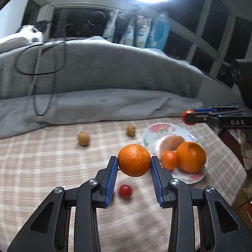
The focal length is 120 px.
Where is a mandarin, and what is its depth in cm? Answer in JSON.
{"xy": [134, 160], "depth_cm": 11.1}
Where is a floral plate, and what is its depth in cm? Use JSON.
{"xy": [152, 133], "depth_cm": 28.9}
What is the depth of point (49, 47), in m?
0.17
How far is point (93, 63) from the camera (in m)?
0.25
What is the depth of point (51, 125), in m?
0.25
